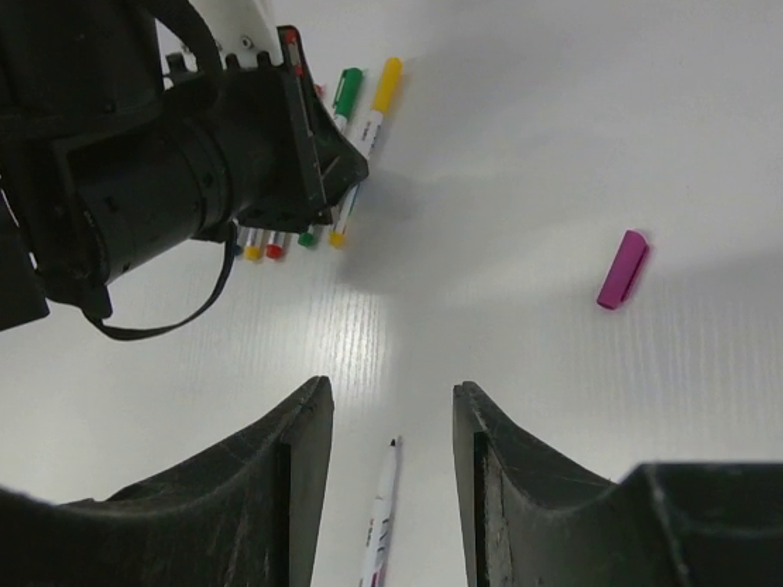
Q1. Relative to the loose purple pen cap at (622, 268), is a rightward gripper move in the camera view a move away from or toward it?
A1. toward

Q2. Pushing the loose purple pen cap at (622, 268) rightward: does that bring it nearer the image centre?
A2. no

